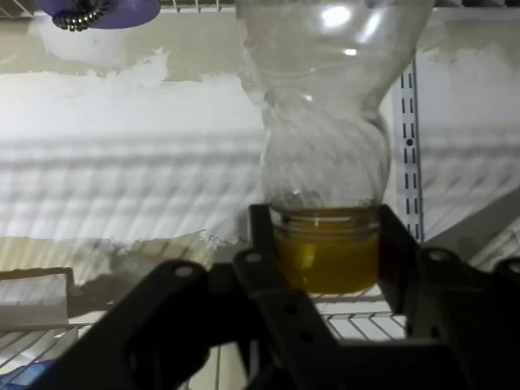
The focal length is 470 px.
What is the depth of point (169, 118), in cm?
61.2
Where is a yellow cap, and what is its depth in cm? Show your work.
Location: (327, 262)
Edge pixels: (325, 294), (327, 209)
Span in the image = √((327 − 325)² + (294 − 209)²) = 85 px
True span ≈ 2.7 cm
Distance from the camera = focal length × true span / span in the image = 470 × 2.7 / 85 = 14.9 cm
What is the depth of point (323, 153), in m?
0.154
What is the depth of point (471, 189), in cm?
60.4
